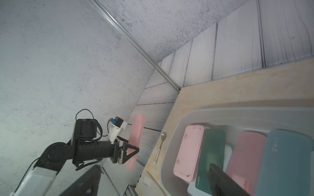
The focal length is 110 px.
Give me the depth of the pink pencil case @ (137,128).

47.4 cm

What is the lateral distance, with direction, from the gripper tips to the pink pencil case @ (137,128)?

left by 7.8 cm

